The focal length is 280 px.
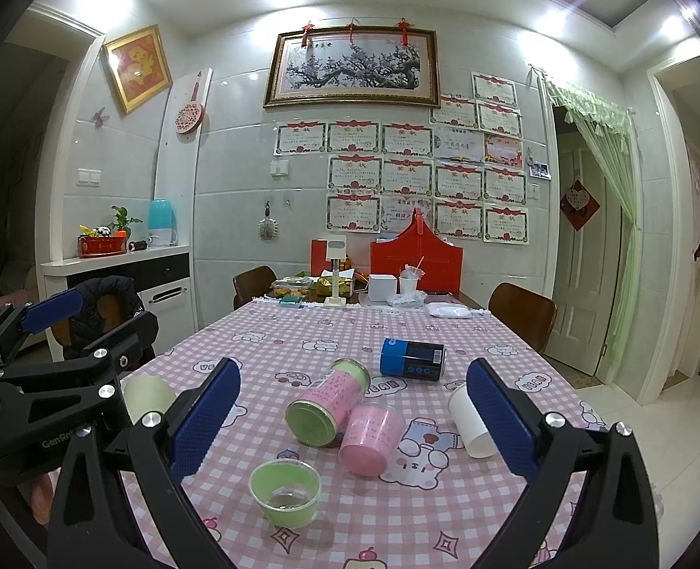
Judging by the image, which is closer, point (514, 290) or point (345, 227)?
point (514, 290)

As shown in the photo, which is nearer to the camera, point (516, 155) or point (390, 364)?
point (390, 364)

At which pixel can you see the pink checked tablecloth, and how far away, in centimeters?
(399, 509), 20.9 centimeters

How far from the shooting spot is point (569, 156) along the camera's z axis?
1.672 meters

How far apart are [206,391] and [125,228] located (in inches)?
62.79

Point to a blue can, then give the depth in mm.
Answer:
[413, 357], 460 mm

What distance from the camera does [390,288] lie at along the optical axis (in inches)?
40.56

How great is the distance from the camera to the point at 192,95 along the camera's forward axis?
1311 millimetres

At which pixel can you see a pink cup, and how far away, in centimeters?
(369, 438), 25.5 centimeters

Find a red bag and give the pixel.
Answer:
[415,261]

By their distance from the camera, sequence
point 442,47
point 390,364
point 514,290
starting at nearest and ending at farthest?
point 390,364 → point 514,290 → point 442,47

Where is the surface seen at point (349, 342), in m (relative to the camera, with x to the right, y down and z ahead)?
(-0.002, 0.133, 0.646)

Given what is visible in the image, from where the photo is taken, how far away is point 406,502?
219mm

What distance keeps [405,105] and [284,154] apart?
0.698m

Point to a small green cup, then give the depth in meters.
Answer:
[285,492], 0.226 meters

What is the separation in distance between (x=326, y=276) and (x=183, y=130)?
1315 mm

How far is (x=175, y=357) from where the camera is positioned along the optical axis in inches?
19.05

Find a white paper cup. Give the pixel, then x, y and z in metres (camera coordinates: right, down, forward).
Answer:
[470, 421], at (0.143, 0.163, 0.288)

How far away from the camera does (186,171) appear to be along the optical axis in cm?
142.0

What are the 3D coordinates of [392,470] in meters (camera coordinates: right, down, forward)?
(0.047, 0.209, 0.267)

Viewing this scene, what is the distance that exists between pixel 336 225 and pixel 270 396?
3.675 feet

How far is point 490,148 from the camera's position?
1257mm

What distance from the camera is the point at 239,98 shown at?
1.335 metres
